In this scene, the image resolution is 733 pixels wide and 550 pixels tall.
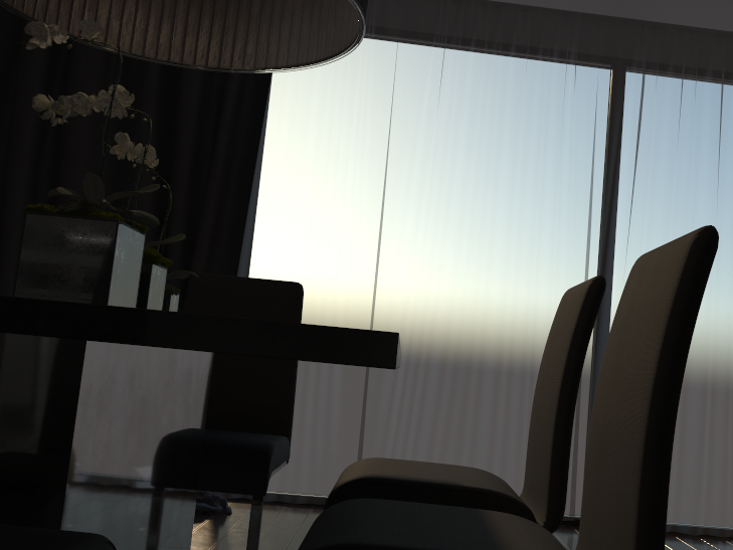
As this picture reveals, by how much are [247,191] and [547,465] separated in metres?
2.76

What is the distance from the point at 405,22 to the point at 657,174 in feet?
5.16

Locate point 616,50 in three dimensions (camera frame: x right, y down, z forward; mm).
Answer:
(1357, -1214, 4699)

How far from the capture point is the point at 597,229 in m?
4.59

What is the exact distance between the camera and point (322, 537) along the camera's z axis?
1254 millimetres

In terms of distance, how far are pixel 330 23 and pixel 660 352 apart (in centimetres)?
102

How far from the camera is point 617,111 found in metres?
4.68

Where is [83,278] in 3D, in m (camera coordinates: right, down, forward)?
(-0.44, 0.00, 1.41)

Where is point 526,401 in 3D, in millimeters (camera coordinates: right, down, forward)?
(817, 647, 4502)

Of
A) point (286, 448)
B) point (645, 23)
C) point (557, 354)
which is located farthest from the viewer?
point (645, 23)

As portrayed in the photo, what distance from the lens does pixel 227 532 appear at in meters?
3.61

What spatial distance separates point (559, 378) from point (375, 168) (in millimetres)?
2786

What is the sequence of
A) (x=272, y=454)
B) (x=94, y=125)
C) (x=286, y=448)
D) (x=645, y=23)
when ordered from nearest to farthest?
(x=272, y=454)
(x=286, y=448)
(x=94, y=125)
(x=645, y=23)

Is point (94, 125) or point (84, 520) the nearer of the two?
point (84, 520)

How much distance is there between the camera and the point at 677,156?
4687 mm

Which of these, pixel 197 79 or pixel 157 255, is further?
pixel 197 79

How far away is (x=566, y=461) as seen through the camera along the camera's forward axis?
1859 millimetres

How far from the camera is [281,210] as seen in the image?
15.0ft

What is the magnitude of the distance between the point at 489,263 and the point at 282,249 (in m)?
1.07

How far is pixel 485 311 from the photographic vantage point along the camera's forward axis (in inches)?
180

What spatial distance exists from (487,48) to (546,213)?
3.10ft

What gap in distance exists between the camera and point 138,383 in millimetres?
1607

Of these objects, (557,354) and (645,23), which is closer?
(557,354)
